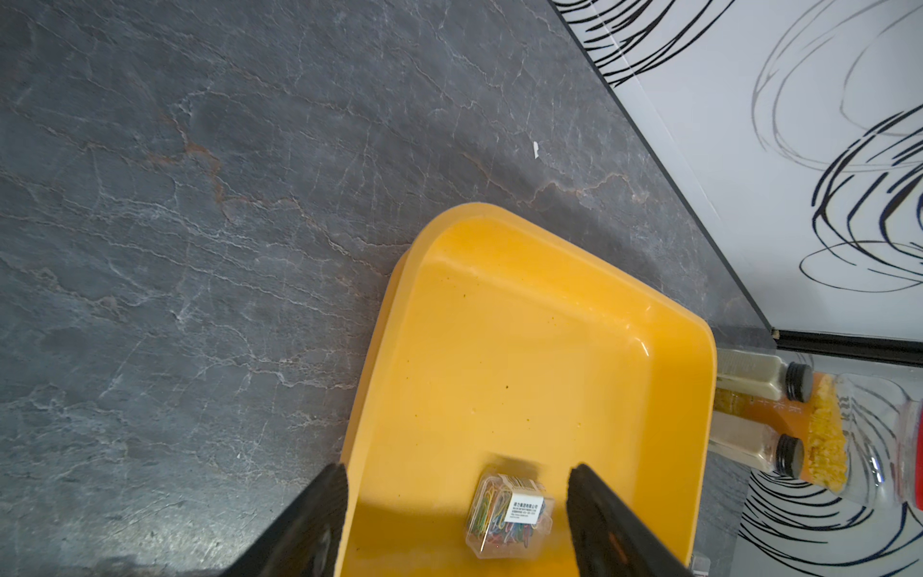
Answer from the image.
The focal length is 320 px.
Seen from the wrist camera, the tray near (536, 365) is offset from the fingertips by 7.1 centimetres right.
The approach-axis offset between the TCP and the tray is 16.9 centimetres.
